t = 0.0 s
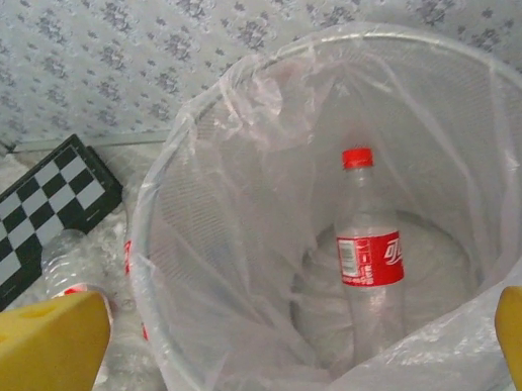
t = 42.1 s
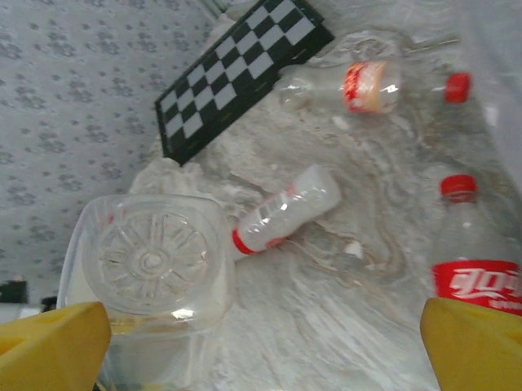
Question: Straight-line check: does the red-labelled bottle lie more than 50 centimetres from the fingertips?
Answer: No

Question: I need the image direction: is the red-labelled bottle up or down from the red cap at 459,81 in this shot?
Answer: down

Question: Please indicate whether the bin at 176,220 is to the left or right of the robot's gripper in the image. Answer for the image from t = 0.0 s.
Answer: left

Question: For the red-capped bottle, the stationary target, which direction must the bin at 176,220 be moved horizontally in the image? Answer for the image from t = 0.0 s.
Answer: right

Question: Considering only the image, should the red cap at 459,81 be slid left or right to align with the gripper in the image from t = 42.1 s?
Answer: left

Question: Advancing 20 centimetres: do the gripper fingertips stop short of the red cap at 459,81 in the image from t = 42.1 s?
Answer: Yes

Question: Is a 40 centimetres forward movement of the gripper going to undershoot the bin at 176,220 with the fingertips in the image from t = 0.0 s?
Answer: No

